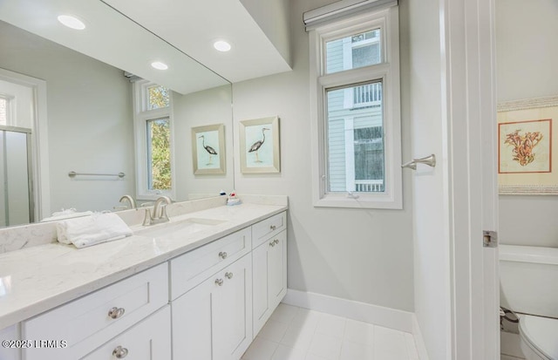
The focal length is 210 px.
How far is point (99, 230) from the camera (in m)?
0.964
